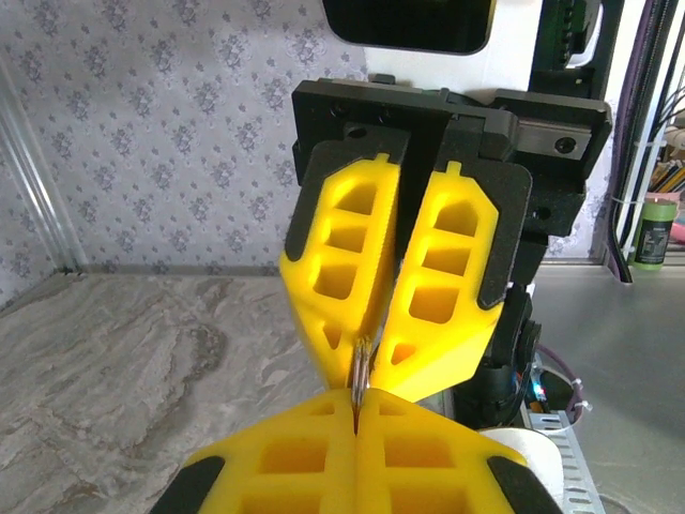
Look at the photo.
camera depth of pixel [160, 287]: 729mm
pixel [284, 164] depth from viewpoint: 718mm
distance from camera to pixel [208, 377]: 530mm
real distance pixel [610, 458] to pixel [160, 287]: 682mm
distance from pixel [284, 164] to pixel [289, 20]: 217mm
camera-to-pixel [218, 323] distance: 627mm
